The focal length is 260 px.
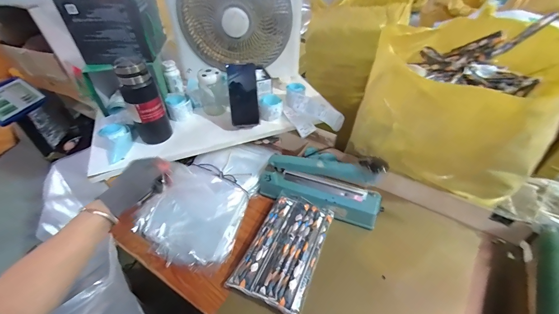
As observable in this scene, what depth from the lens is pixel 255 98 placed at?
0.733m

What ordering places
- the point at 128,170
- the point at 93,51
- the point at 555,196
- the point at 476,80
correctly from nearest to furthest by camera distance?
the point at 128,170 → the point at 476,80 → the point at 93,51 → the point at 555,196

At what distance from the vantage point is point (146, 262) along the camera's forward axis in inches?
23.01

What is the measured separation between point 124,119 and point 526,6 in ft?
5.594

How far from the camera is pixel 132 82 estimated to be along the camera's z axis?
582 millimetres

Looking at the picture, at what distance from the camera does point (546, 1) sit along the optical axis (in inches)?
44.28

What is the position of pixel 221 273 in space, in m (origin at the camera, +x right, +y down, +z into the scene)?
(-0.127, 0.256, 0.573)

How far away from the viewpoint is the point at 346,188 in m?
0.636

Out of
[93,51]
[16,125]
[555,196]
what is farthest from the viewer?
[16,125]

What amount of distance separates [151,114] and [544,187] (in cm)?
115.1

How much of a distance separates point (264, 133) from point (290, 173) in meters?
0.144

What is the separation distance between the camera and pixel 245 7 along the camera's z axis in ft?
2.404

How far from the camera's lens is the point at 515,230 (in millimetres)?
597

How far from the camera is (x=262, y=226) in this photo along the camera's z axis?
0.618 metres

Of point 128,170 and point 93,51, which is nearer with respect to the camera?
point 128,170

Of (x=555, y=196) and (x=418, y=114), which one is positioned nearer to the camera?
(x=418, y=114)

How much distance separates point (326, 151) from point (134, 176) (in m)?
0.480

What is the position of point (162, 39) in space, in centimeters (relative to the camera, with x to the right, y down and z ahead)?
(-33.2, -33.3, 74.0)

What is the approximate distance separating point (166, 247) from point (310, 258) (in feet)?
1.095

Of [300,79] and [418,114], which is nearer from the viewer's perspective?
[418,114]

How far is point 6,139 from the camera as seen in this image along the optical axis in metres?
1.574

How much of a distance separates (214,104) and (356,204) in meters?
0.505

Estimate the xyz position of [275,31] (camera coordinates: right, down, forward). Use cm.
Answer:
(-1.3, -38.1, 78.9)
